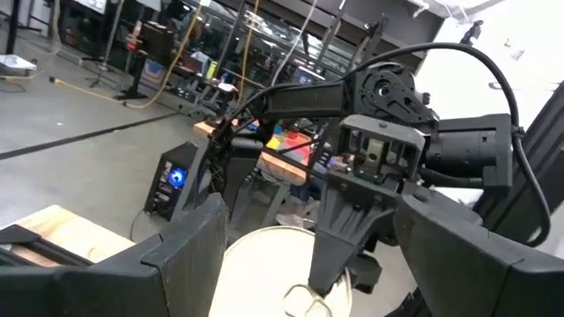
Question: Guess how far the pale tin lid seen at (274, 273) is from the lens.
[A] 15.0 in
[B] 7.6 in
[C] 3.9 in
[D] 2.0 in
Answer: B

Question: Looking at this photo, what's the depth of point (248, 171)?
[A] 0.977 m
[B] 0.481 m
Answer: B

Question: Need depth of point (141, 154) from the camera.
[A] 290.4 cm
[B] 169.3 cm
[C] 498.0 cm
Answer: A

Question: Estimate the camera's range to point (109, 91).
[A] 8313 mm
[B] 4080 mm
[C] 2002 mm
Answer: B

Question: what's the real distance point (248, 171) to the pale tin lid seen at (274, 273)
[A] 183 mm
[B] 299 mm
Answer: B

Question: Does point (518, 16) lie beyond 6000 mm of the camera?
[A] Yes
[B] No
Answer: B

